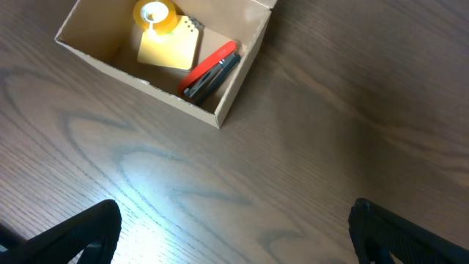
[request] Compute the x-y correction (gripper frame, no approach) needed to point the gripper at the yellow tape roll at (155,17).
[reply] left: 11.0 cm, up: 7.9 cm
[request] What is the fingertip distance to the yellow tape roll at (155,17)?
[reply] roughly 32.7 cm
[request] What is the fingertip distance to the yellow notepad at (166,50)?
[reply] roughly 29.8 cm
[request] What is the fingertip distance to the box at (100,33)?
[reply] roughly 30.7 cm
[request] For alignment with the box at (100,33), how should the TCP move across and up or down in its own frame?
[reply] left: 16.9 cm, up: 6.0 cm
